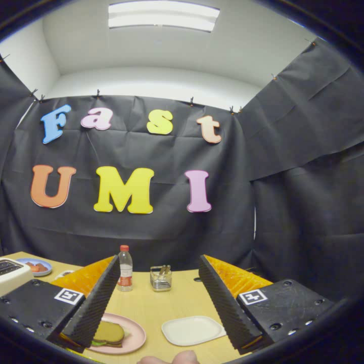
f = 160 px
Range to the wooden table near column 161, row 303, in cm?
About 38.5 cm.
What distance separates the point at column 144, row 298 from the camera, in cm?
Looks like 41.6 cm.
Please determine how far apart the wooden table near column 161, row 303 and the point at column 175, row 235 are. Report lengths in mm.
Just about 553 mm.
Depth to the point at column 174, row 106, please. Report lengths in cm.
I'd say 120.3 cm.
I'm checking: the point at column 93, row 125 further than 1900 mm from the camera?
no
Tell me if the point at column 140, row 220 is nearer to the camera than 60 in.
yes
